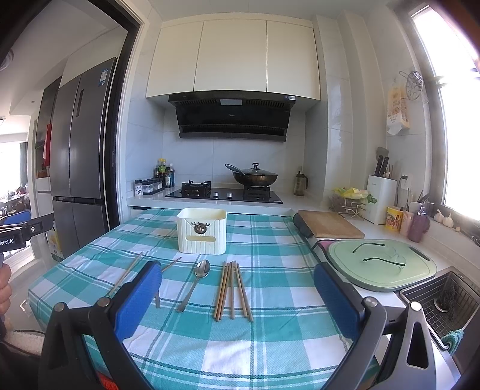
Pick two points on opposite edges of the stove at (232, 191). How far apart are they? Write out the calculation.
Actual size: about 68.9 cm
Edges: (180, 188), (276, 195)
Apparent size = sqrt((276 - 180)^2 + (195 - 188)^2) = 96 px
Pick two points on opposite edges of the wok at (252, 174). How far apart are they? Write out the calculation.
Actual size: about 29.8 cm
Edges: (233, 174), (277, 174)
Apparent size = 277 - 233 = 44 px
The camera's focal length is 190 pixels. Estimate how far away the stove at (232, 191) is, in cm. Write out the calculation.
Depth = focal length * actual size / apparent size = 190 * 68.9 / 96 = 136.4 cm
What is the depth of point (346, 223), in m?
0.70
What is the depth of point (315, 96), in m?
1.02
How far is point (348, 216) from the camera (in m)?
0.86
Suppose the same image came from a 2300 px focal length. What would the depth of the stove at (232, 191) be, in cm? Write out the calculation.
Depth = focal length * actual size / apparent size = 2300 * 68.9 / 96 = 1650.7 cm
